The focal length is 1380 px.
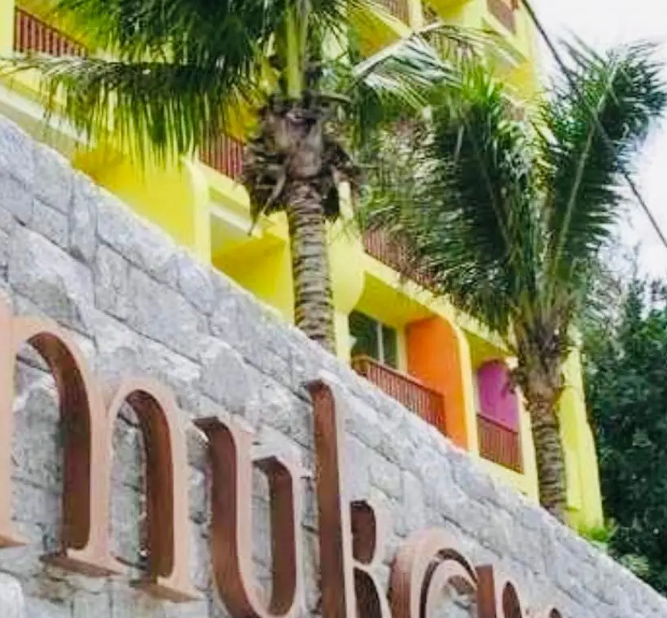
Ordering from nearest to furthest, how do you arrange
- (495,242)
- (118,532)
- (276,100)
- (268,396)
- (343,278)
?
(118,532) < (268,396) < (276,100) < (495,242) < (343,278)

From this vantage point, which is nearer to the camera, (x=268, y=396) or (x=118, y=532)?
(x=118, y=532)

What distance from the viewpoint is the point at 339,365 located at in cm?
623

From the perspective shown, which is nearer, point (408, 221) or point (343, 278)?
point (408, 221)

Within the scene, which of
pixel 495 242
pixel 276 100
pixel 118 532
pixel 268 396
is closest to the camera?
pixel 118 532

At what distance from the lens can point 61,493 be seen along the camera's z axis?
402 cm

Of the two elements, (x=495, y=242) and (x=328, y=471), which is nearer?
(x=328, y=471)

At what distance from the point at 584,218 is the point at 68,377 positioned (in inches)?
345

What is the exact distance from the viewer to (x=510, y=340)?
1315 centimetres

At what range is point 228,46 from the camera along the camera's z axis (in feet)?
30.7

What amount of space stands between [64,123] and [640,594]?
6995 mm

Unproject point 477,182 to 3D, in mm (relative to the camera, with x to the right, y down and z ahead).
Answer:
(1236, -1087, 11966)

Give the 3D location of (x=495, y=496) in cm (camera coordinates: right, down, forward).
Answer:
(89, 104, 762)

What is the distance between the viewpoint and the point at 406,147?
12.3 meters

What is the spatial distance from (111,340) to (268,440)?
3.53 feet

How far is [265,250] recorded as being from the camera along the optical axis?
55.2 feet

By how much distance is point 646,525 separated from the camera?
953 inches

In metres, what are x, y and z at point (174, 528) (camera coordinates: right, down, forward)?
(-0.50, 0.69, 4.34)

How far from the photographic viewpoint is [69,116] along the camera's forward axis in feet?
34.6

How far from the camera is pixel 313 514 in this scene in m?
5.57

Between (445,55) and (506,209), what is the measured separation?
1544mm

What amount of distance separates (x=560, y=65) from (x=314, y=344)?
19.3ft

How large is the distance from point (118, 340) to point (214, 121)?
541 centimetres
